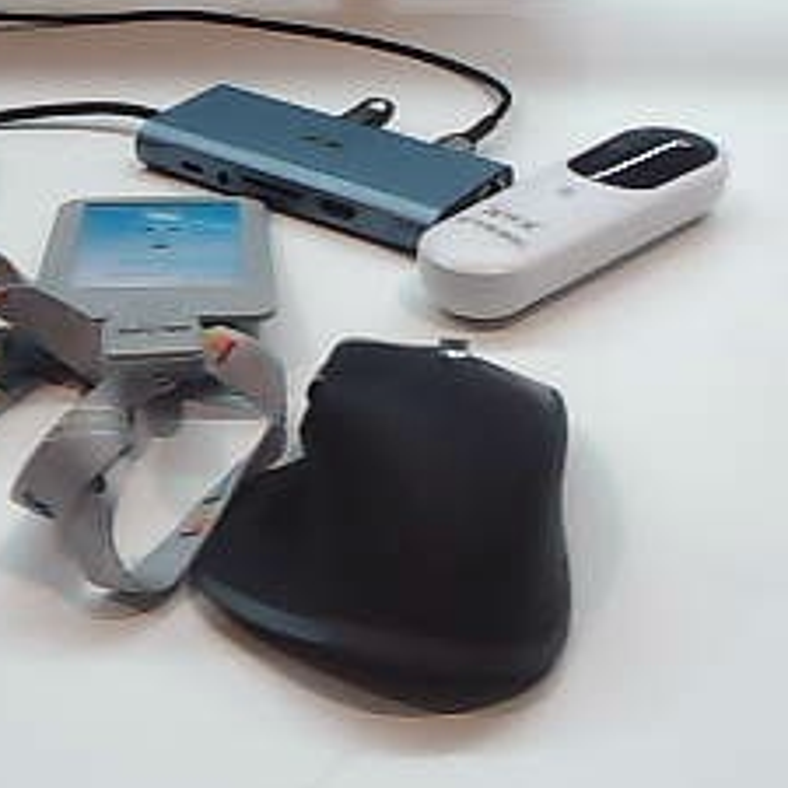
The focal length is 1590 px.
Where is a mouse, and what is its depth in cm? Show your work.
Pixel: (394, 555)
Opposite edges: (296, 459), (568, 595)
Span in the image = sqrt((568 - 296)**2 + (595 - 459)**2) = 304 px
True span ~ 6.4 cm
Depth = focal length * true span / span in the image = 1590 * 6.4 / 304 = 33.5 cm
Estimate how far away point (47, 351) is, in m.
0.429
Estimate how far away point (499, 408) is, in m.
0.354
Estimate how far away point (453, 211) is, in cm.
49.9
